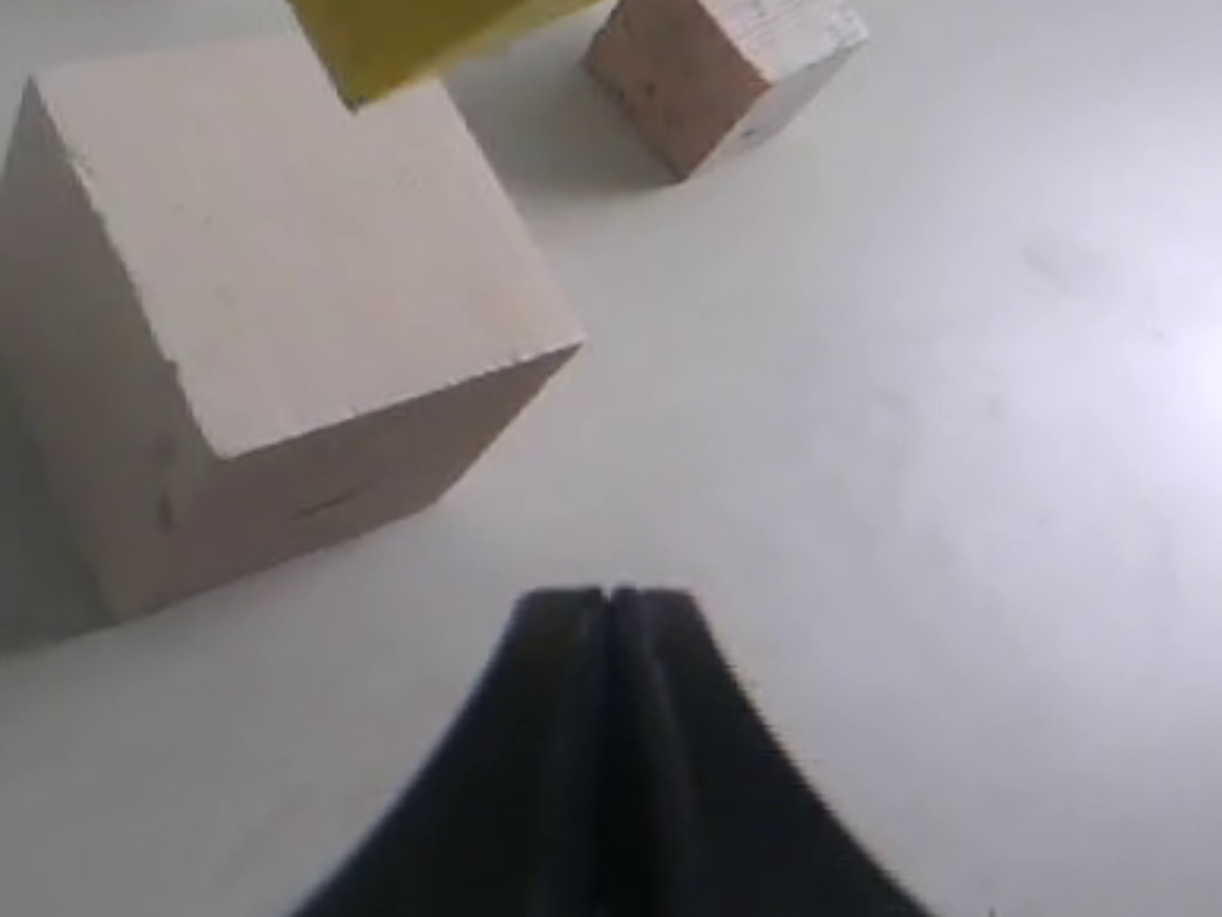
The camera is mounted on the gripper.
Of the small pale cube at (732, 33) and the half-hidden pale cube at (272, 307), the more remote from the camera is the small pale cube.
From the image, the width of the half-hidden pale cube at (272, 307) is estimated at 11 cm.
